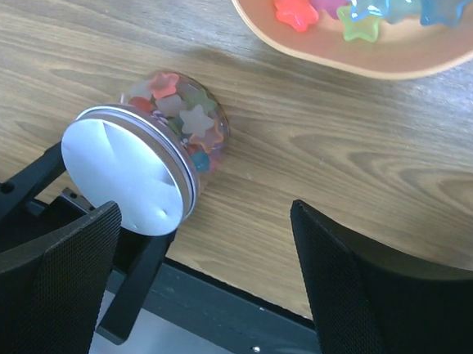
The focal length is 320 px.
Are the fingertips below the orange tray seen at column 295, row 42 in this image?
Yes.
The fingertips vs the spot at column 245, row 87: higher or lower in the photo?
The fingertips are lower in the photo.
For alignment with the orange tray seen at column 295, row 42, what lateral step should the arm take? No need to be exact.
For the orange tray seen at column 295, row 42: 4 cm to the right.
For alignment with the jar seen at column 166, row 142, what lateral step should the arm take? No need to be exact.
For the jar seen at column 166, row 142: 2 cm to the left.
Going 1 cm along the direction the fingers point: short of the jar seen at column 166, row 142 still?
Yes
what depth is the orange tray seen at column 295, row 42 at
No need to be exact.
About 13 cm from the camera.
